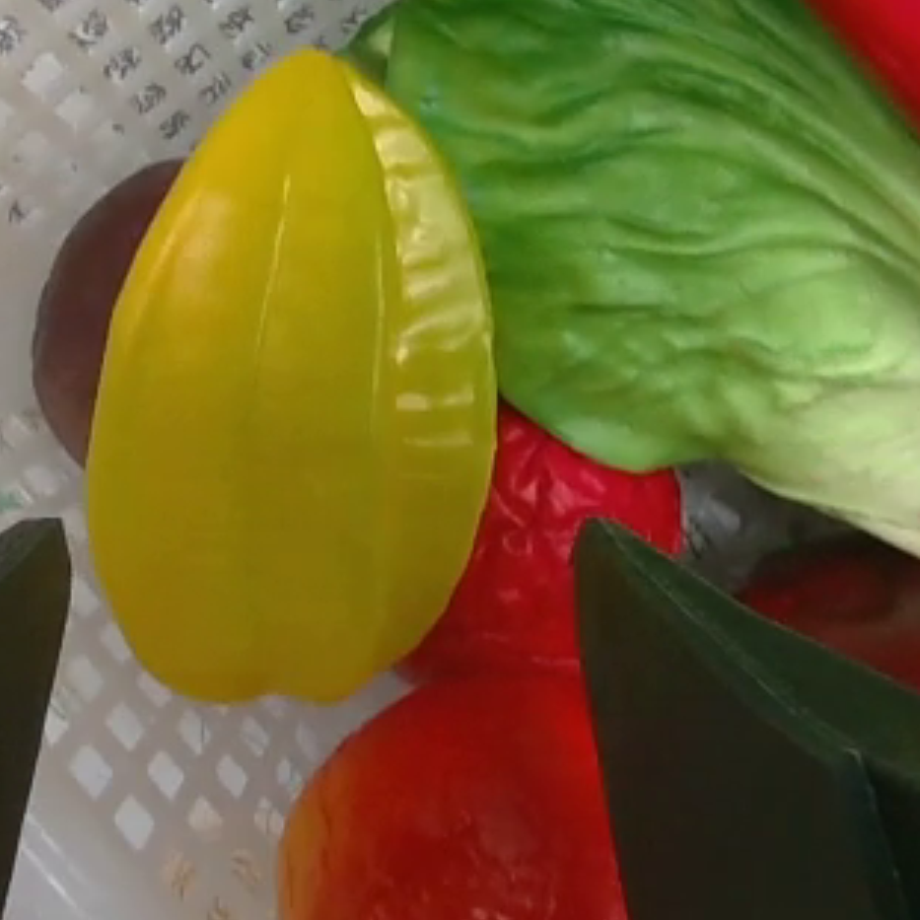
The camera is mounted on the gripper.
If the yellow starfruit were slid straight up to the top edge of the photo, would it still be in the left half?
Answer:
yes
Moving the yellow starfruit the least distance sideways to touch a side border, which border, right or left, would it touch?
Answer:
left
